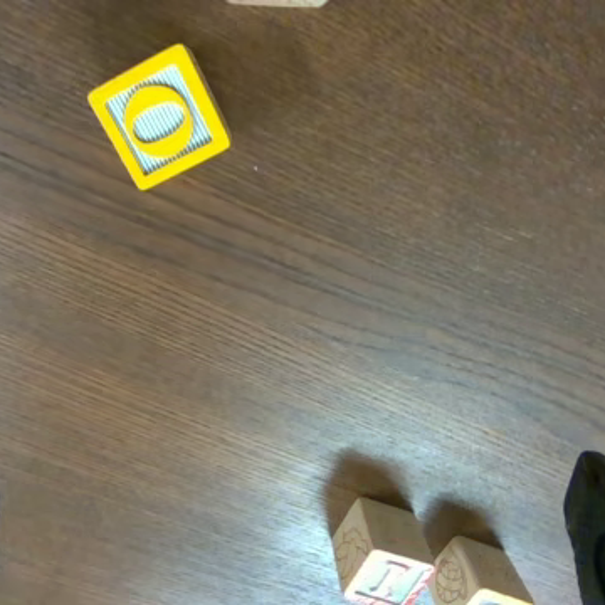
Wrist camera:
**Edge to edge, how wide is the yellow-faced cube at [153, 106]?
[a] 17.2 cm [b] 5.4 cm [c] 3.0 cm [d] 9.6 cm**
c

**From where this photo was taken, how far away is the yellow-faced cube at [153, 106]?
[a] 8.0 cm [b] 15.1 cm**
b

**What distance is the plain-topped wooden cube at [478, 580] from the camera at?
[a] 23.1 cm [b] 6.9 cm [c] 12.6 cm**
a

